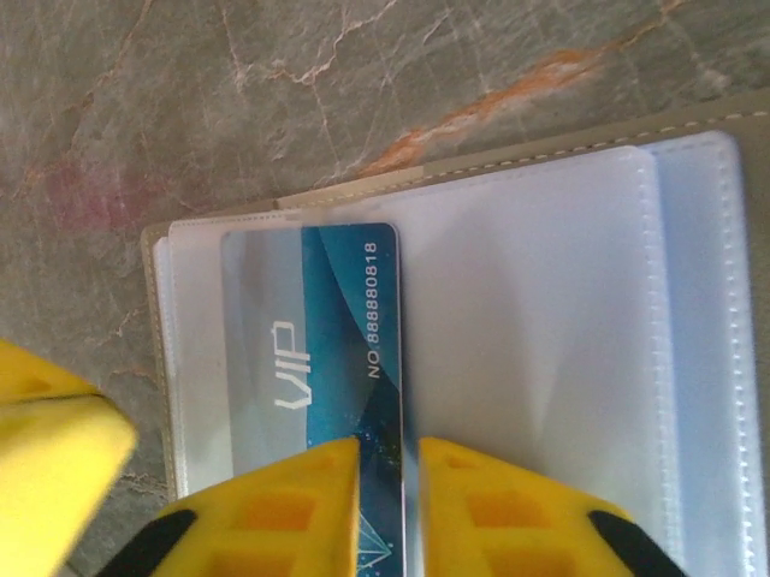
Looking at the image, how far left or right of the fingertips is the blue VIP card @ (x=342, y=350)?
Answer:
Lining my fingers up with the blue VIP card @ (x=342, y=350) takes a sideways move of 1.0 centimetres left.
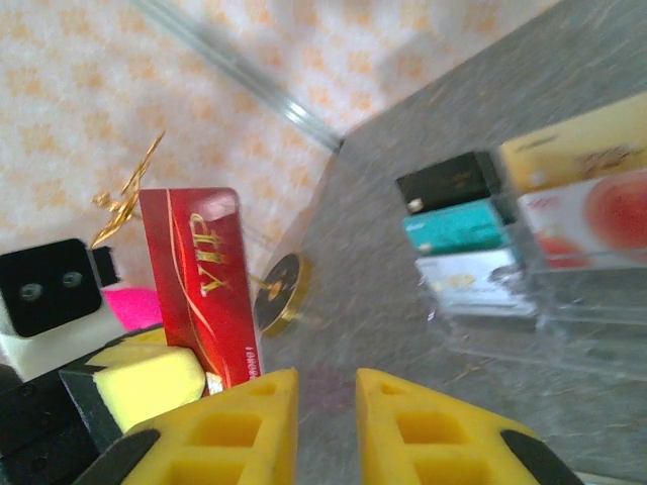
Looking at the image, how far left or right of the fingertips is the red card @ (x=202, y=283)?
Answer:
Lining my fingers up with the red card @ (x=202, y=283) takes a sideways move of 4.4 centimetres left.
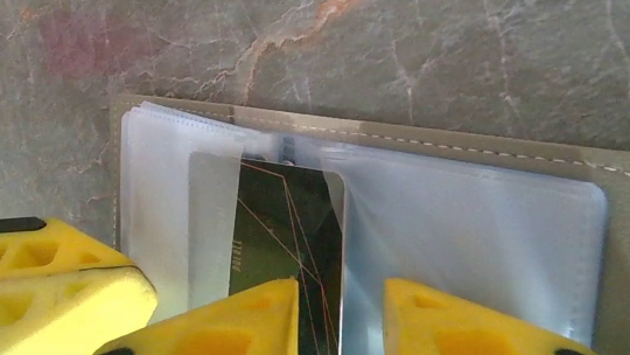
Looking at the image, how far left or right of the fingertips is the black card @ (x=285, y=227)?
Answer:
Lining my fingers up with the black card @ (x=285, y=227) takes a sideways move of 1.5 centimetres left.
